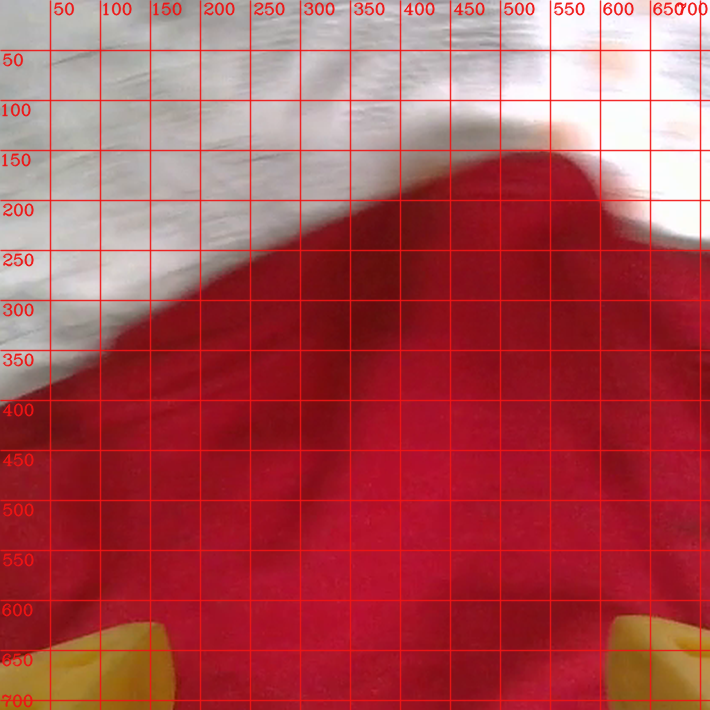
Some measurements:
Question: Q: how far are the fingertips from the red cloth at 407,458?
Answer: The fingertips are 11 cm from the red cloth at 407,458.

